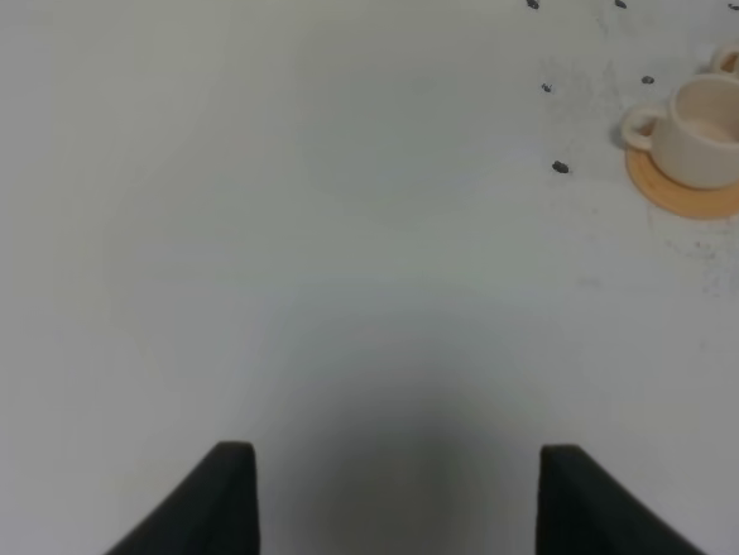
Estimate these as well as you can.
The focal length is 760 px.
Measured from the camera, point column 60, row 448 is 13.2in away.
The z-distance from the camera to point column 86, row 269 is 15.1in.
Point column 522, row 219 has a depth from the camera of 16.3in.
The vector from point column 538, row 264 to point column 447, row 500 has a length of 5.3in.
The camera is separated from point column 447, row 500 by 13.1in.
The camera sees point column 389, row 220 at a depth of 16.1in.
